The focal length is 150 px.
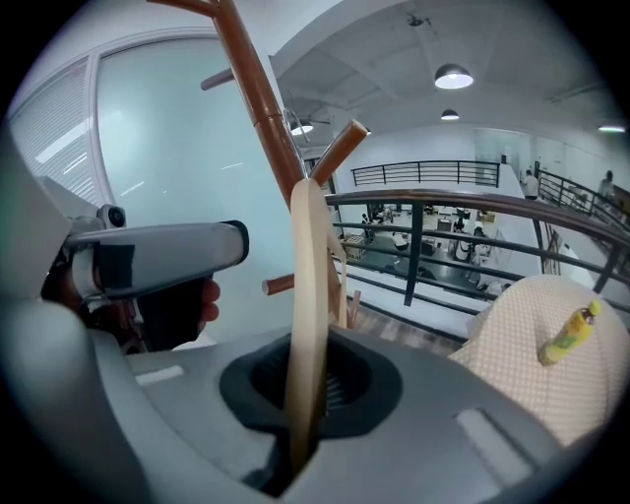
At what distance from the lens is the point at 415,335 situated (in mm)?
939

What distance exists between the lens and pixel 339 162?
0.127 metres

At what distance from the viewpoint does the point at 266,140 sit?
5.04 inches

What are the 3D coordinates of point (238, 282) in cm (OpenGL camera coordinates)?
(-49.0, -20.4, -86.9)

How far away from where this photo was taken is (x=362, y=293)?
4.464 feet

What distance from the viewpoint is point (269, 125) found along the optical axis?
11.9 cm

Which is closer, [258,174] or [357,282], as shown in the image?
[258,174]

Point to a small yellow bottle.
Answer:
[568, 335]

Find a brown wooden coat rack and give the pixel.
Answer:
(259, 99)

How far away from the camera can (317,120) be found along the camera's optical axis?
3.309 meters

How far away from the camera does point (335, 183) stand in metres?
6.028

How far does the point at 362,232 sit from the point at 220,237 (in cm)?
699.7

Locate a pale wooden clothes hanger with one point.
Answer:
(307,294)

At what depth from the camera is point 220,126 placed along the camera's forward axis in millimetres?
597

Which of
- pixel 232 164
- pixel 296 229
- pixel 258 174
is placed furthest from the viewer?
pixel 258 174

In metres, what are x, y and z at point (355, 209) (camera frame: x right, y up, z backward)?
(1.955, 2.006, -7.056)

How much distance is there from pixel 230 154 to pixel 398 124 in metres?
6.223

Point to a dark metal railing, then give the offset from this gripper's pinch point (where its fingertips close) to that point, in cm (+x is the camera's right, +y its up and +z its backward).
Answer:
(444, 202), offset (67.2, 30.0, -50.4)

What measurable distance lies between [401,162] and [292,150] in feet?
22.576

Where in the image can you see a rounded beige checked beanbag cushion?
(551, 374)

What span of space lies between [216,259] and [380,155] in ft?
23.363

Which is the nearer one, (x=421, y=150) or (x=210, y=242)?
(x=210, y=242)
